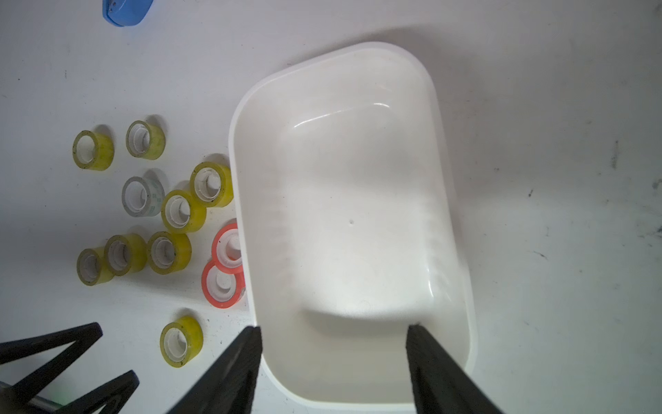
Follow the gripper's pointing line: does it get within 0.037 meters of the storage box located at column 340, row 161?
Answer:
Yes.
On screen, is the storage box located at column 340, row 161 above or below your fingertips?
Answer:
In the shot, the storage box located at column 340, row 161 is above the fingertips.
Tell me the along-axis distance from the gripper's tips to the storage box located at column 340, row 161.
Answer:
About 168 millimeters along the axis.
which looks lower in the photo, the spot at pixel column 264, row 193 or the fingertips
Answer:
The fingertips are lower in the photo.
